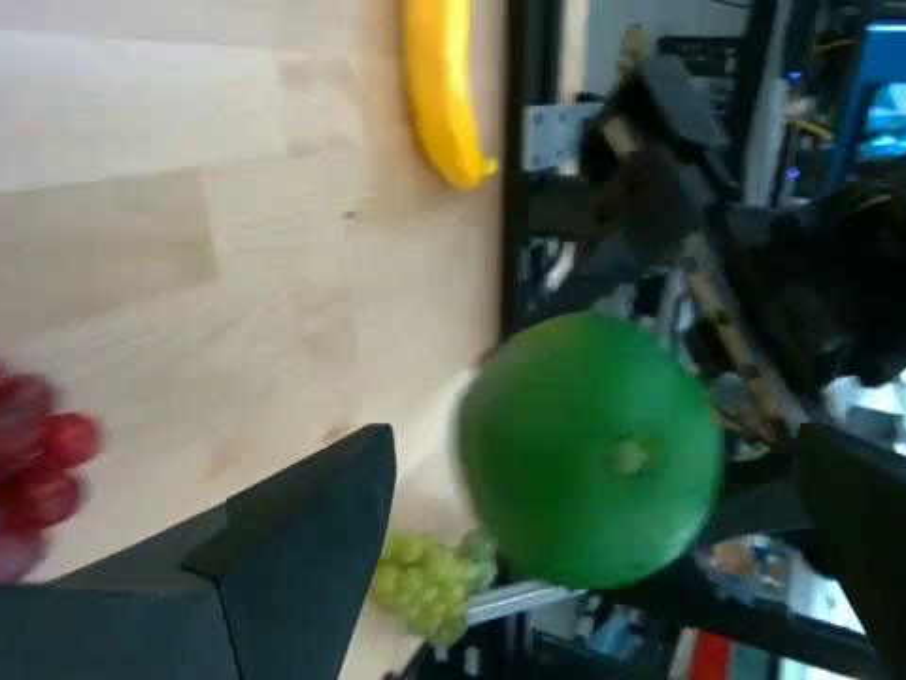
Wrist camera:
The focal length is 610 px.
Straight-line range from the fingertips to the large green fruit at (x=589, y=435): 1.3 centimetres.
